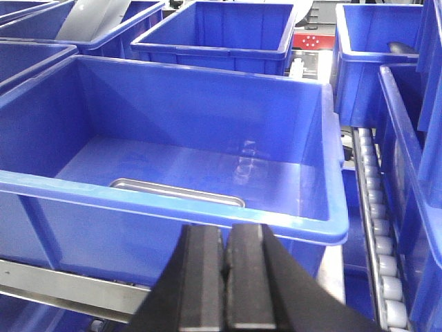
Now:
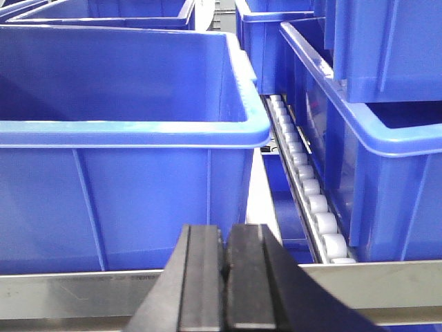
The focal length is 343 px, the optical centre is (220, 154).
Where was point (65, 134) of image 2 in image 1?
[185, 212]
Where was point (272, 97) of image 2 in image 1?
[360, 130]
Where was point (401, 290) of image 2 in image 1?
out of view
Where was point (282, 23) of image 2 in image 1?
[381, 68]
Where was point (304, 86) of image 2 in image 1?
[393, 140]
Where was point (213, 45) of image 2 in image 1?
[307, 93]
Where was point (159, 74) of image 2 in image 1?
[254, 112]
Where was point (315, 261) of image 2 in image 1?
[375, 321]
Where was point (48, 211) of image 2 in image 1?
[162, 252]
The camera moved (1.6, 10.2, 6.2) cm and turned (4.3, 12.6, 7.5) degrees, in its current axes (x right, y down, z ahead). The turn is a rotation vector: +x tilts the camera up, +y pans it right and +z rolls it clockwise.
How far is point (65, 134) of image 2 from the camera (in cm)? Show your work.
In image 1: (185, 212)
Lens distortion: small
With the camera's turn undone = (185, 212) rotated by (-4.3, -12.6, -7.5) degrees = (115, 252)
Disparity in y = 252 - 134 = 118 px
Pixels from centre = 252 - 154 = 98 px
Depth = (focal length * move down - pixels from centre * move ahead) / disparity = (343 * 10.2 - 98 * 6.2) / 118 = (3498.6 - 607.6) / 118 = 2891 / 118 = 24.5 cm
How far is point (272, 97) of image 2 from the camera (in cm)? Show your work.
In image 1: (360, 130)
Lens distortion: small
With the camera's turn undone = (360, 130) rotated by (-4.3, -12.6, -7.5) degrees = (276, 144)
Disparity in y = 144 - 97 = 47 px
Pixels from centre = 144 - 154 = -10 px
Depth = (focal length * move down - pixels from centre * move ahead) / disparity = (343 * 10.2 - (-10) * 6.2) / 47 = (3498.6 - (-62)) / 47 = 3560.6 / 47 = 75.8 cm
